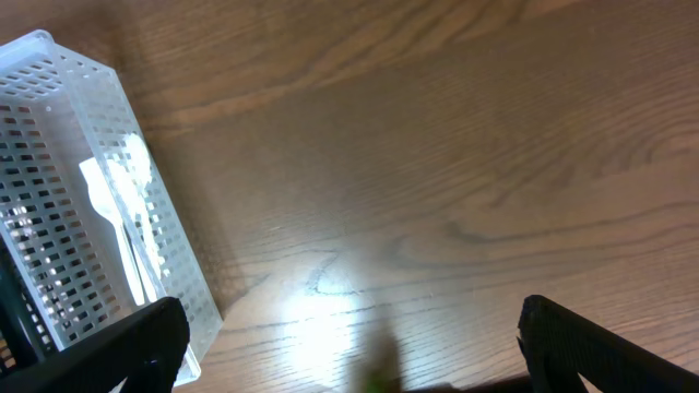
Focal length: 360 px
Moving straight along its axis, the tool tip reaches the level of the white basket at x=71, y=258 after 239 mm.
To center on the white basket at x=71, y=258, the arm must translate left.
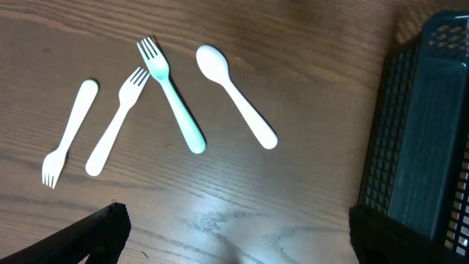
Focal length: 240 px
Moving straight along its axis, the tool tip reaches the level of the black basket at x=414, y=184 after 173 mm.
To center on the white spoon at x=212, y=62, the arm must translate left.
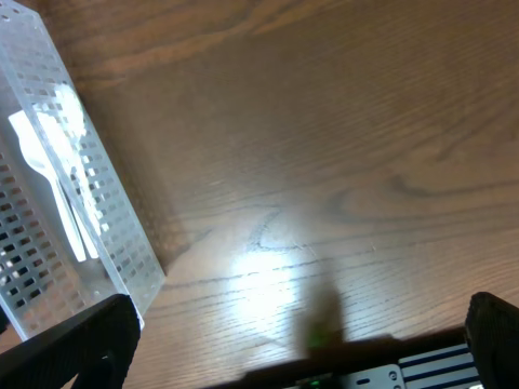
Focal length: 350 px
Moving straight along its axis, the tool tip reaches the level of the white basket at x=9, y=69 after 225 mm.
To center on the white basket at x=9, y=69, the arm must translate left.
